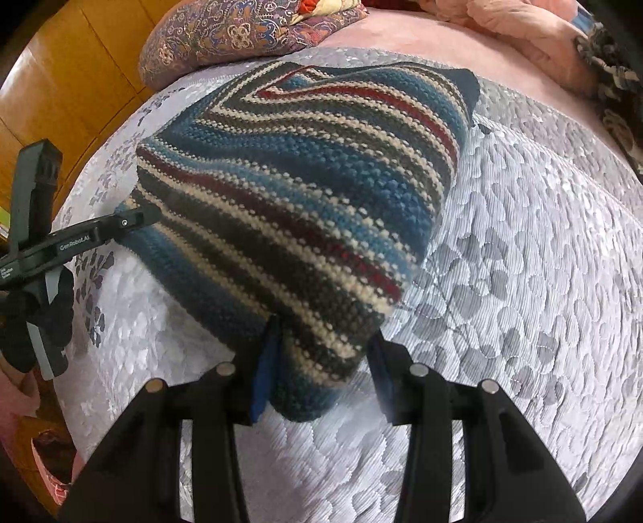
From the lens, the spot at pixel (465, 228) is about 0.163 m away.
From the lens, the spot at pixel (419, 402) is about 0.066 m away.
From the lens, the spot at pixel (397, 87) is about 0.118 m away.
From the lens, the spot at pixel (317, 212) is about 0.106 m away.
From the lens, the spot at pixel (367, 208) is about 0.103 m away.
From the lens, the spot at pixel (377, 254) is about 0.102 m away.
